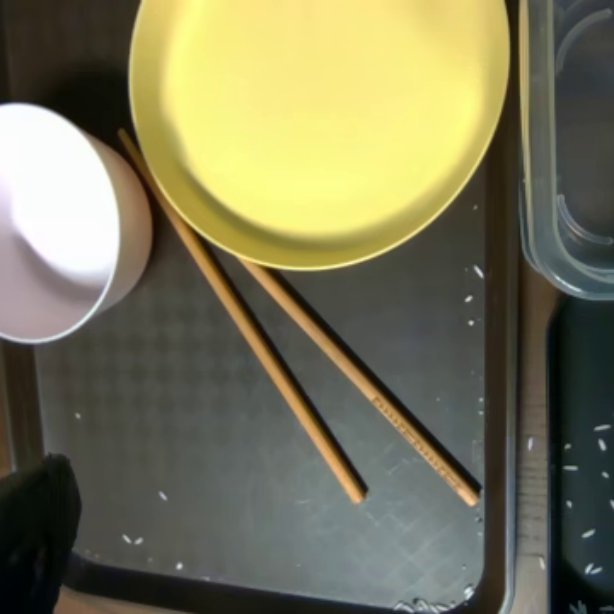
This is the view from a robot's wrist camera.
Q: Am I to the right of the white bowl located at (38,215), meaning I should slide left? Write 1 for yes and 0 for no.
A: 1
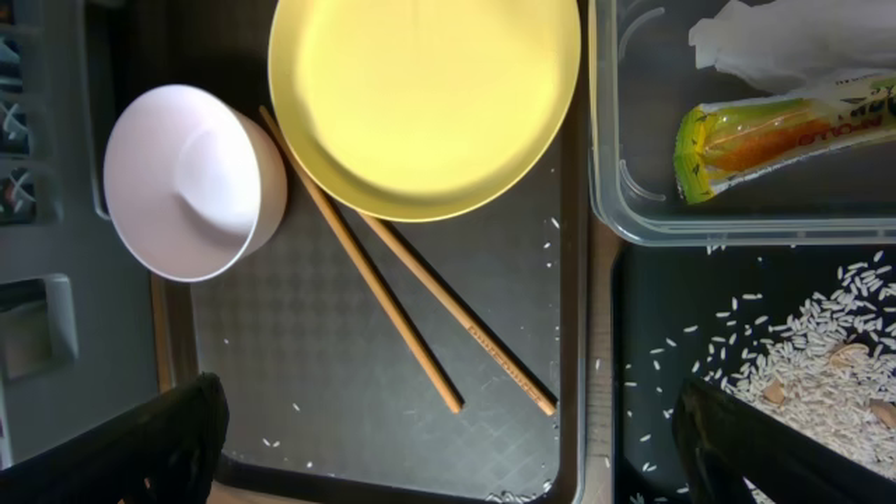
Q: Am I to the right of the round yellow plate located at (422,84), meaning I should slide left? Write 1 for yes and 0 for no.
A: 1
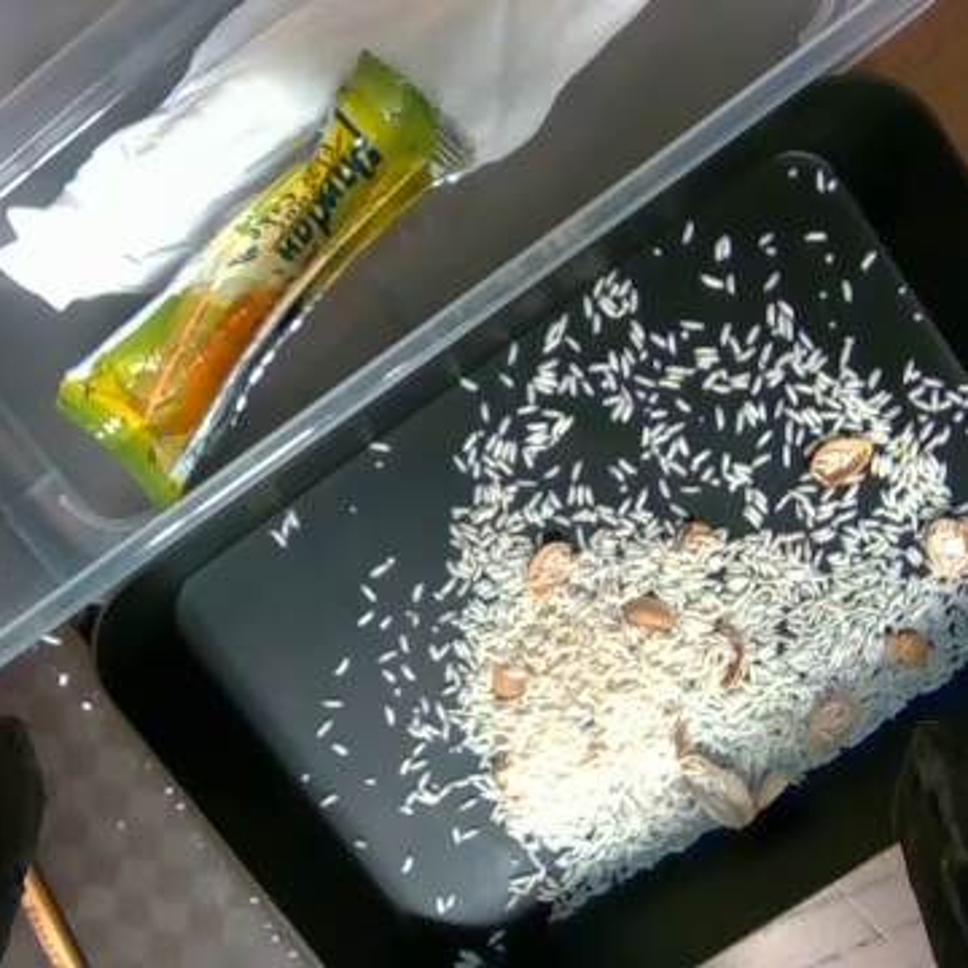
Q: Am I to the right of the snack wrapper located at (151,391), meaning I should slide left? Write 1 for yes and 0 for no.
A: 1
